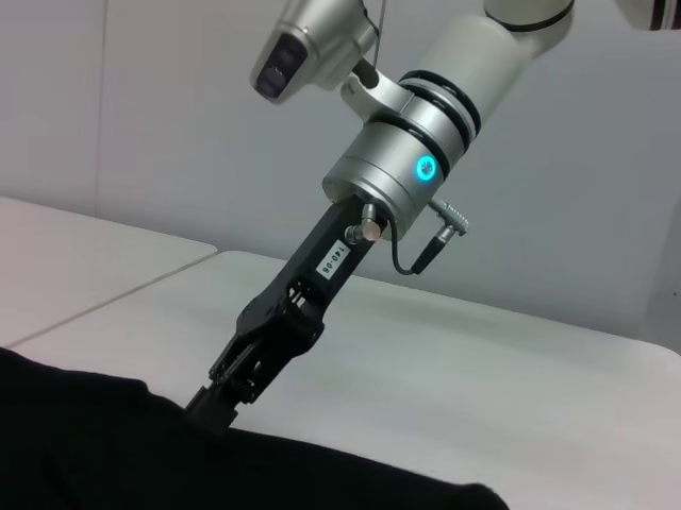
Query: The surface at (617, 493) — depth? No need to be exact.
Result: Around 17 in
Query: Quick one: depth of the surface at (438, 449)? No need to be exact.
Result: Around 18 in
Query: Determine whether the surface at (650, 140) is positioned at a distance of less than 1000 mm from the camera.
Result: Yes
